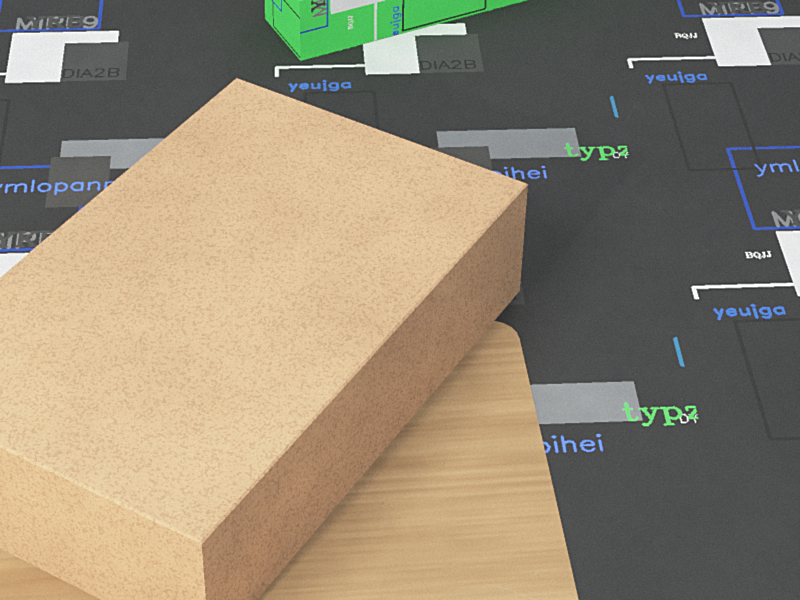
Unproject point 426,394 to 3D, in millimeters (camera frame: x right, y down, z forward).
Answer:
(11, 38, 753)

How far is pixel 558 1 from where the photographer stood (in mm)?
986

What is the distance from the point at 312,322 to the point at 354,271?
33 mm

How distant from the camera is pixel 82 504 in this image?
64.4 cm

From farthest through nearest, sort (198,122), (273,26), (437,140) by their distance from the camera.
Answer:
1. (273,26)
2. (437,140)
3. (198,122)

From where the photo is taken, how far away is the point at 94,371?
2.231 ft

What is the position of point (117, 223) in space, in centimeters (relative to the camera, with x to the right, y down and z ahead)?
(-11.2, -3.0, 74.5)

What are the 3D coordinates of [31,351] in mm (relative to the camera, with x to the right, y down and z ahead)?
(-134, 19, 688)

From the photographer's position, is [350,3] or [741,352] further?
[350,3]

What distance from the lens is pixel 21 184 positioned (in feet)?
2.821

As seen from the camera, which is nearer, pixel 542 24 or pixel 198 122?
pixel 198 122

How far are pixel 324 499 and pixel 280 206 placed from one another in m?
0.126

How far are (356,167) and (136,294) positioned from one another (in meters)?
0.116

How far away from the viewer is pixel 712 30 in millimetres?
967

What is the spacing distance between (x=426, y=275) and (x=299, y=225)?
2.29 inches

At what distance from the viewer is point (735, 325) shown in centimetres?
79.4

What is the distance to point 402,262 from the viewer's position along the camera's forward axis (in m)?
0.730

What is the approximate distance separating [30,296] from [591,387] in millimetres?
226

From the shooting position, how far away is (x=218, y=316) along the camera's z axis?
704mm

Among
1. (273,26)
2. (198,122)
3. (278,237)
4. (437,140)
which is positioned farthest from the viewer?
(273,26)

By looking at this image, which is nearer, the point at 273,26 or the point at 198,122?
the point at 198,122

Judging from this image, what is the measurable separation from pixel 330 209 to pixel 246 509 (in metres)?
0.158

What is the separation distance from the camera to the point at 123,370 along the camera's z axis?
2.233 feet
